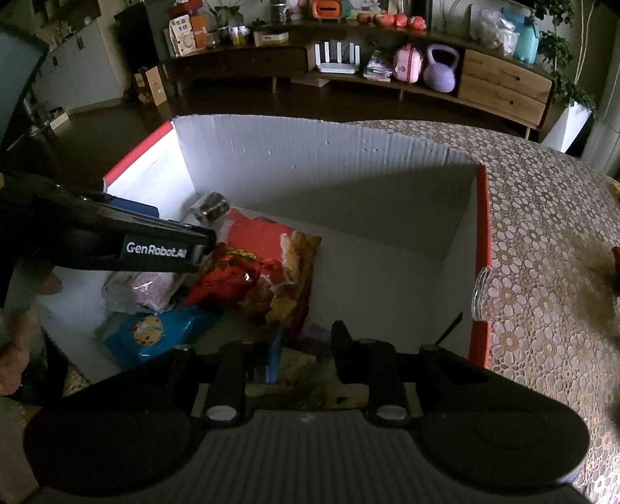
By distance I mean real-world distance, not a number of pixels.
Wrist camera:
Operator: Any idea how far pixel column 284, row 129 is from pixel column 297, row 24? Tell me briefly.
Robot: Roughly 160.7 centimetres.
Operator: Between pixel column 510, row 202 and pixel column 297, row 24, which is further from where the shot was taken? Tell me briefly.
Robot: Pixel column 297, row 24, by depth.
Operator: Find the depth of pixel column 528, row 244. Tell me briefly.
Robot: Approximately 25.2 centimetres.
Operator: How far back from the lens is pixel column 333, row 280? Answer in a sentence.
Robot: I'd estimate 24.4 centimetres.
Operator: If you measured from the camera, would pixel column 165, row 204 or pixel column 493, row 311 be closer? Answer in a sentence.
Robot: Pixel column 493, row 311 is in front.
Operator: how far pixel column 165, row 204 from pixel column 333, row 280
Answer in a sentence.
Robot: That's roughly 18.6 centimetres.
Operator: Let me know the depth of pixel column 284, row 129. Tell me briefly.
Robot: Around 21.4 centimetres.
